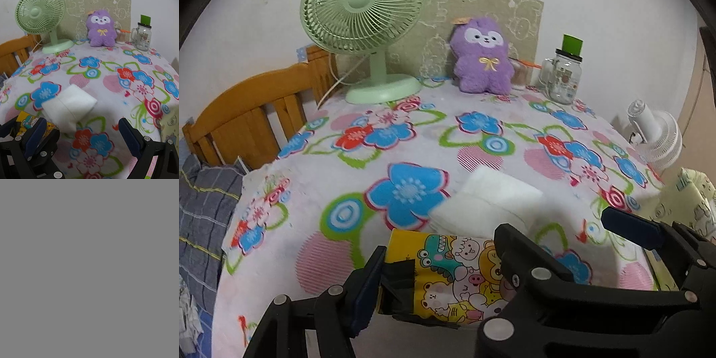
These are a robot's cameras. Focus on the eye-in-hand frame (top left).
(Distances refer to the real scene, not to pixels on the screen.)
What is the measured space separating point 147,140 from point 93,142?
0.090 meters

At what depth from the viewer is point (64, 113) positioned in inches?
5.51

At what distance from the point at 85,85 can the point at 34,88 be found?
13.8 centimetres

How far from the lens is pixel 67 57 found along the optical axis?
339 millimetres

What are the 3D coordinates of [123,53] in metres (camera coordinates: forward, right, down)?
(0.347, 0.140, -0.147)

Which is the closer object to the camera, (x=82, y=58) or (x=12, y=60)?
(x=82, y=58)

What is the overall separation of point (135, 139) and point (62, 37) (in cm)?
59.7

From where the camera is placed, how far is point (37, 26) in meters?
0.257

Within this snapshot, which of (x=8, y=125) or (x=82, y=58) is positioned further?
(x=82, y=58)

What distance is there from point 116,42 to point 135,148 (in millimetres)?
498

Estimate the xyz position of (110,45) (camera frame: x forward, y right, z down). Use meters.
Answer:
(0.388, 0.098, -0.201)

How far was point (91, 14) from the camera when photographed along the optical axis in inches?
14.06

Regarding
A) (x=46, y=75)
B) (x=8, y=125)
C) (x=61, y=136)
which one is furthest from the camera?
(x=46, y=75)

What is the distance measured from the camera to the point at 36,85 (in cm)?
23.1

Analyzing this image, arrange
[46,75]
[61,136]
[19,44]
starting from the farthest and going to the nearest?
[19,44] → [46,75] → [61,136]

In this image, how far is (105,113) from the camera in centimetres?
16.8

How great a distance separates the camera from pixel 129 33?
0.453 meters

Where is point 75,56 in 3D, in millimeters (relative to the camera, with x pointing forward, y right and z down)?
(333, -50, -123)

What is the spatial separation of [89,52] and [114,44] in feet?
0.448

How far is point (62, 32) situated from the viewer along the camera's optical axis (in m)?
0.471

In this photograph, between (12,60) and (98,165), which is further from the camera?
(12,60)

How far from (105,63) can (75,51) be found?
15.3 cm

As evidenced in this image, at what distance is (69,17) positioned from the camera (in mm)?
404
